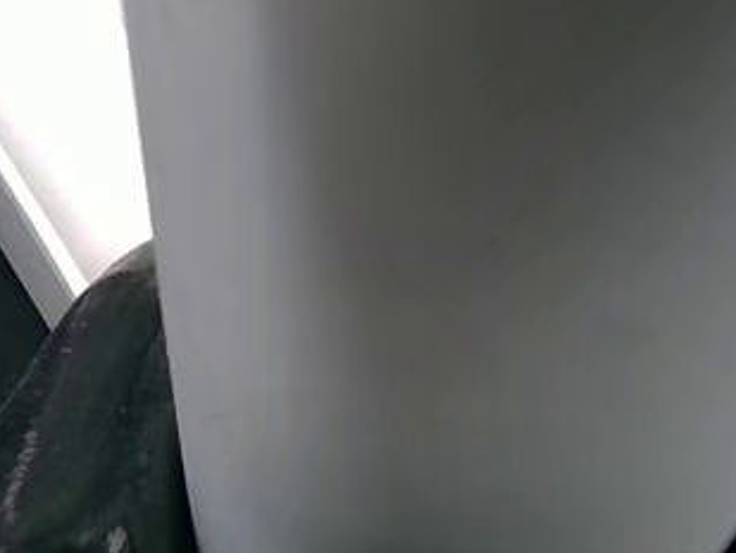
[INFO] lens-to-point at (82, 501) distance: 58mm
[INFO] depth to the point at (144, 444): 61mm
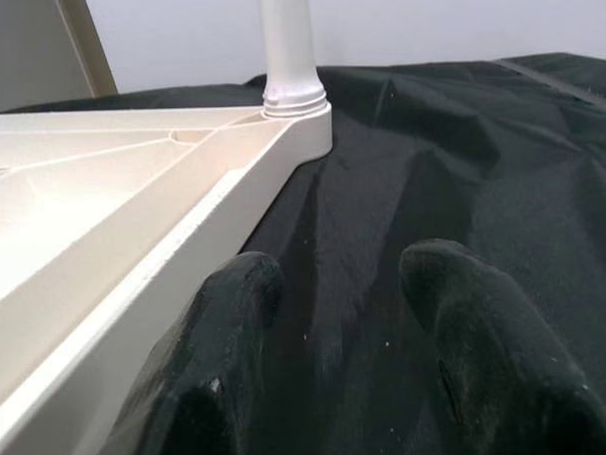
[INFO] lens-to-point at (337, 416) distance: 120mm
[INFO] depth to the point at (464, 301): 72mm
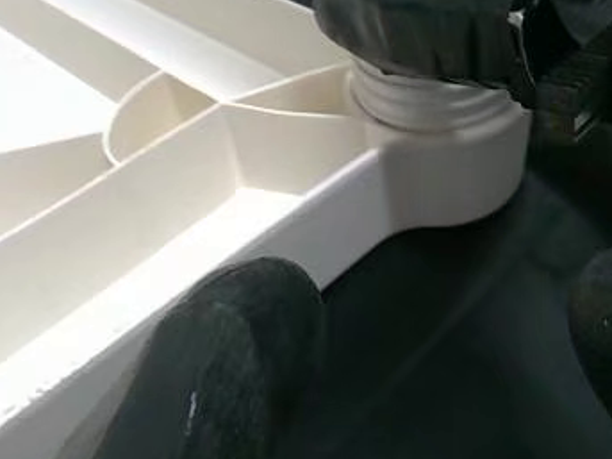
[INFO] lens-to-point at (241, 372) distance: 64mm
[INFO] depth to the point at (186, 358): 63mm
